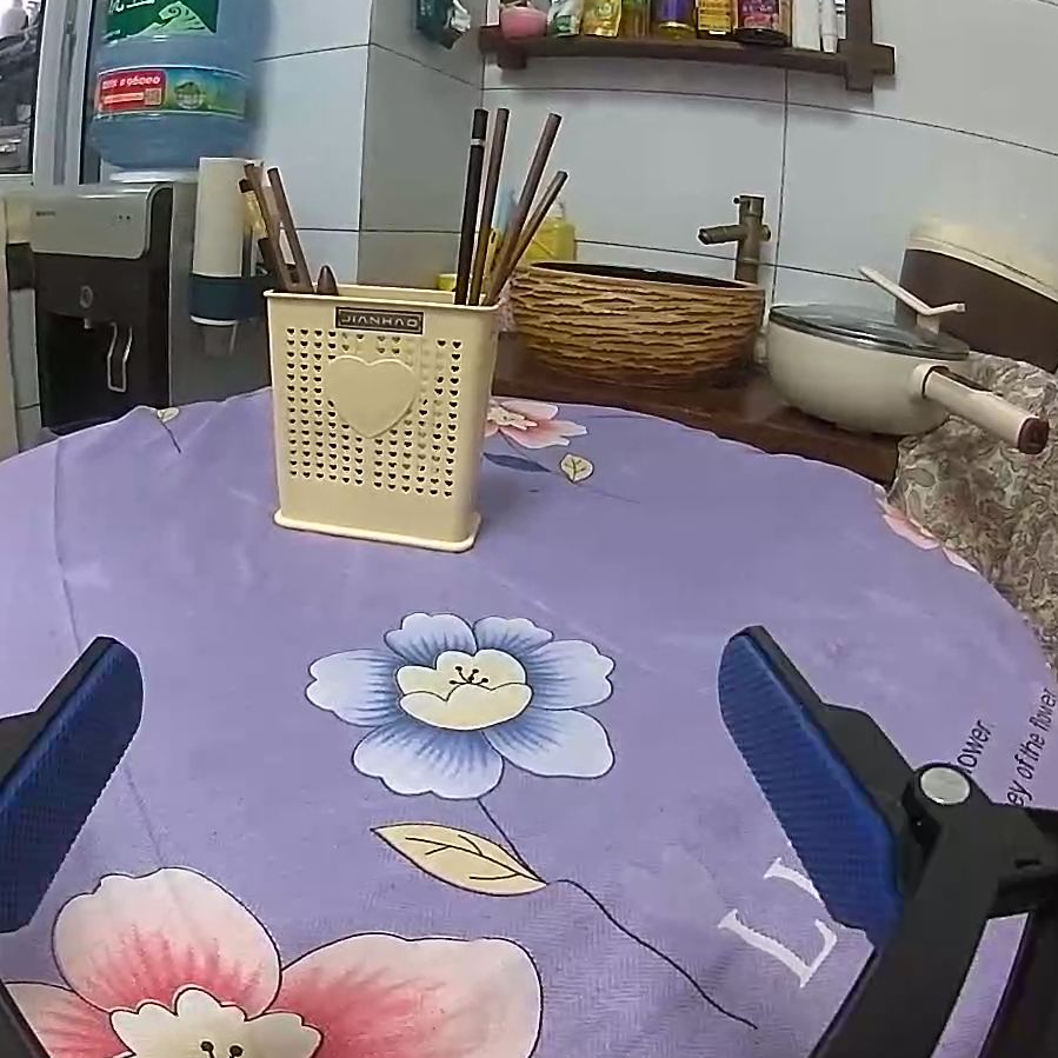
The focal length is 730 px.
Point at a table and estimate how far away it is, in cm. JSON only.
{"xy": [669, 579], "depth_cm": 41.1}
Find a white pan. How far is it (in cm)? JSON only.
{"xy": [869, 356], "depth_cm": 70.4}
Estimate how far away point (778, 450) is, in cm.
77.8
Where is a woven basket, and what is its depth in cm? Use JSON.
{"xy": [634, 321], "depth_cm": 88.0}
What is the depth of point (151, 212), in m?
0.89
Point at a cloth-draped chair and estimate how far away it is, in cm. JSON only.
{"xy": [1035, 498], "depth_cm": 61.5}
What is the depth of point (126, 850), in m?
0.20
